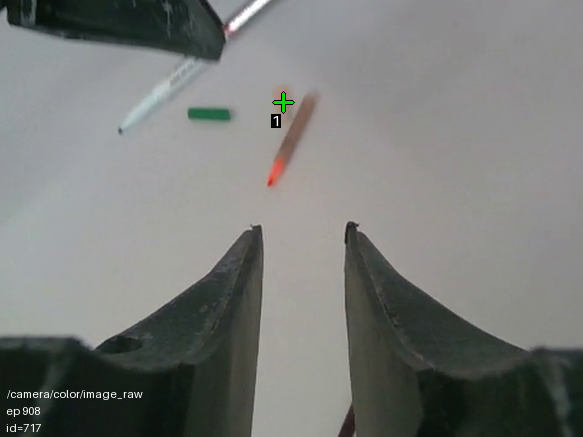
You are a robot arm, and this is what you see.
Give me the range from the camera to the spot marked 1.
Approx. 20.2 in
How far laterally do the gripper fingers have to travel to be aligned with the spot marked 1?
Left 0.9 in
